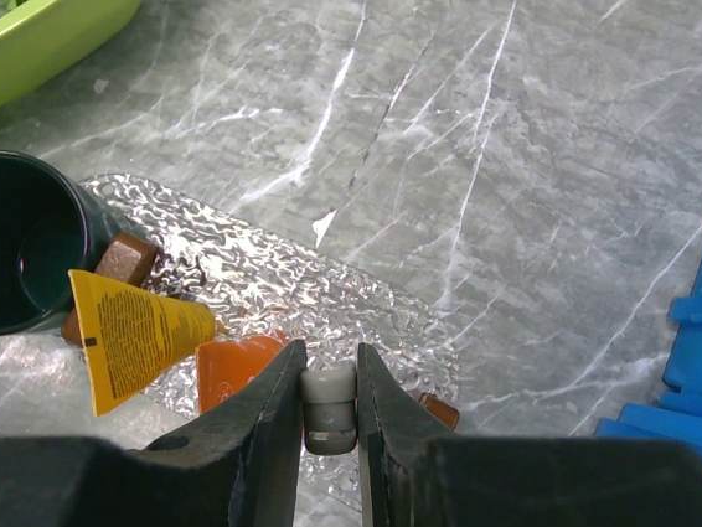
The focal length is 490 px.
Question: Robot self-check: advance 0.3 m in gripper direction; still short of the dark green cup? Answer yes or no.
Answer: no

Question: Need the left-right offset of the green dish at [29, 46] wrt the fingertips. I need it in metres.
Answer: left by 0.171

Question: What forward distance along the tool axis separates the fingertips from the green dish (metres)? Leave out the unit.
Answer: 0.191

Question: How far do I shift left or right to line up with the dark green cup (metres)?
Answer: left by 0.191

